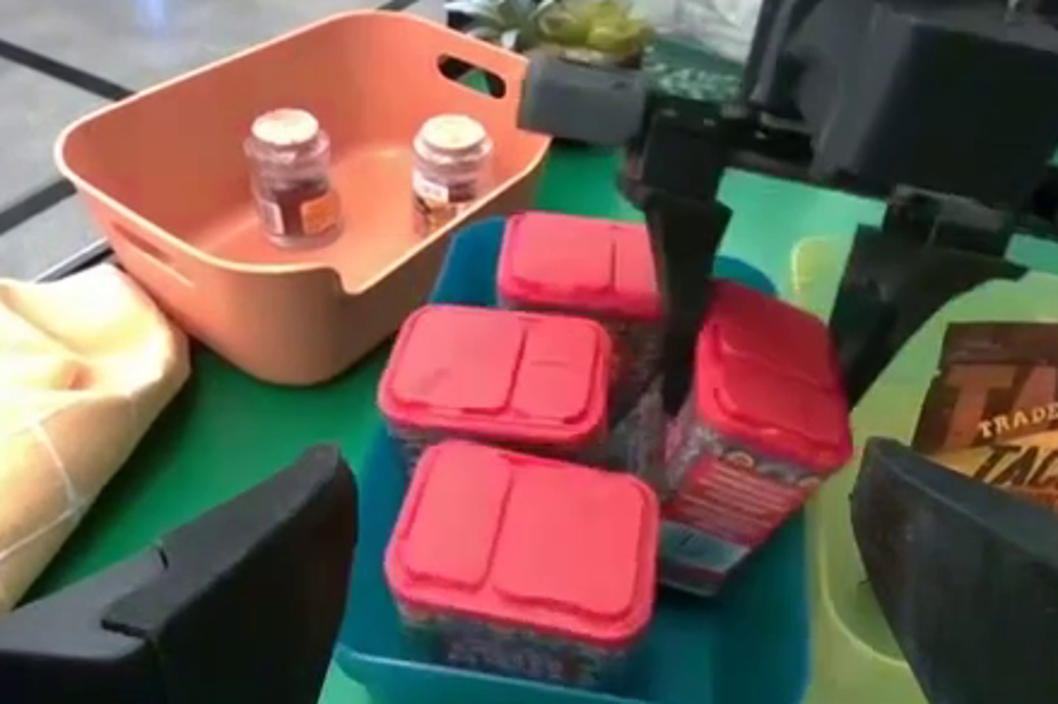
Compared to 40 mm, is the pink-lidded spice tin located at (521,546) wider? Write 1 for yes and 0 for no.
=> 1
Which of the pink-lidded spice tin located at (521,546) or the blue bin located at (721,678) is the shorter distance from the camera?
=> the pink-lidded spice tin
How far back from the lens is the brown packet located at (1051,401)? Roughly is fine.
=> 224 mm
